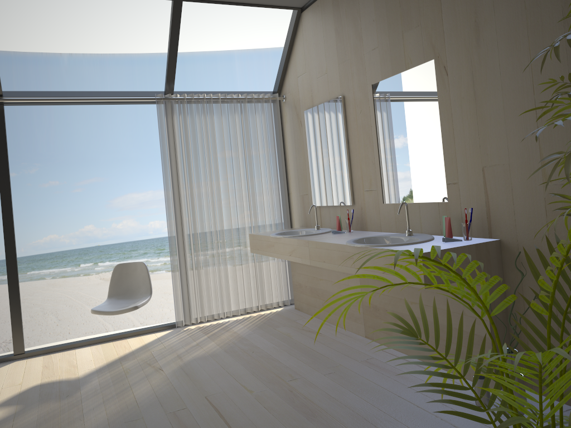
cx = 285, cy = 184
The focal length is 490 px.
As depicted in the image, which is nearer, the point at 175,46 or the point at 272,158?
the point at 175,46

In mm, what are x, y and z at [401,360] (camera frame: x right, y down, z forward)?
(734, 1116, 3131)

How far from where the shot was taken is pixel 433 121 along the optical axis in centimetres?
302

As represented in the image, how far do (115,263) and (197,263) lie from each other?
34.0ft

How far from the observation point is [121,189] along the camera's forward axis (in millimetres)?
14059

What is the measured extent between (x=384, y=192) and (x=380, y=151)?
30cm

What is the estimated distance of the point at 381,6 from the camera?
11.1 feet

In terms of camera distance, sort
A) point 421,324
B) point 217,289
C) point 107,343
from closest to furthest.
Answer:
point 421,324 < point 107,343 < point 217,289

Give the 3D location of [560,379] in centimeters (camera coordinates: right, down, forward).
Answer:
(56, 39, 100)

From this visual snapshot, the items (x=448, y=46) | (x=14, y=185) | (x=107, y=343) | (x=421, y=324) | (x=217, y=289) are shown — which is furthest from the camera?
(x=14, y=185)

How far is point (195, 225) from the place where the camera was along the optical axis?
4.46 m

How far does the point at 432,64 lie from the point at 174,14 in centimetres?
219

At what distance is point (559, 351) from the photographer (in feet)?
2.58

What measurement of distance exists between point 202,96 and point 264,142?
0.74 metres

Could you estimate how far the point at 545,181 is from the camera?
92.8 inches

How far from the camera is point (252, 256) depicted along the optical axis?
4667 millimetres

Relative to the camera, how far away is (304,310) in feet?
15.0

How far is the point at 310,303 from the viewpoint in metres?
4.43

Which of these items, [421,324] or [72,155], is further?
[72,155]

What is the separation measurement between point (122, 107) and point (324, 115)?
11.3 meters

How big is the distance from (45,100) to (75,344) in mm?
2025

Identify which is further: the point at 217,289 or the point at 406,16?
the point at 217,289

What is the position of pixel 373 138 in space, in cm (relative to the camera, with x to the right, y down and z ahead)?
(64, -33, 359)
